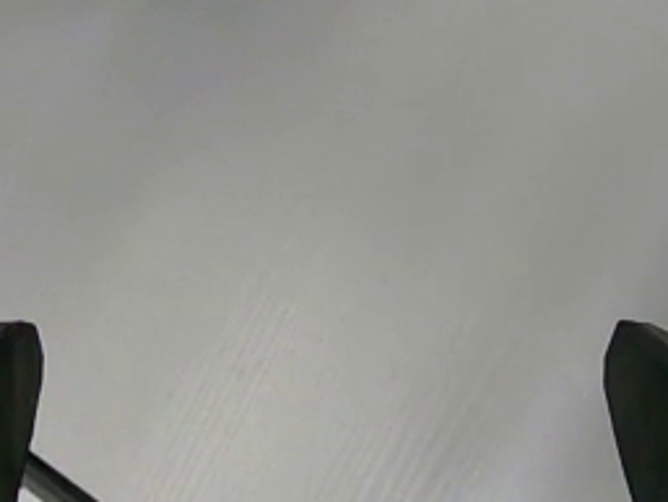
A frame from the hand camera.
Say the depth of the point at [396, 180]. Answer in m. Around 0.437 meters.
please estimate depth for the point at [188, 375]
Answer in m. The depth is 0.452 meters.
Q: distance between the point at [609, 22] and the point at [513, 472]? Answer in m. Straight line: 0.188 meters.
How long would a straight line from the point at [427, 370] to the point at [188, 375] be? Answer in m. Close to 0.107 meters.
If I drew a straight line from the point at [271, 253] to the point at [178, 100], how long would it be? Answer in m. Roughly 0.089 meters.
How far away from the viewer does the point at [178, 100] sit? Answer in m. The point at [178, 100] sits about 0.476 meters away.
The point at [609, 22] is how far from the camera? Answer in m. Depth: 0.420 meters.
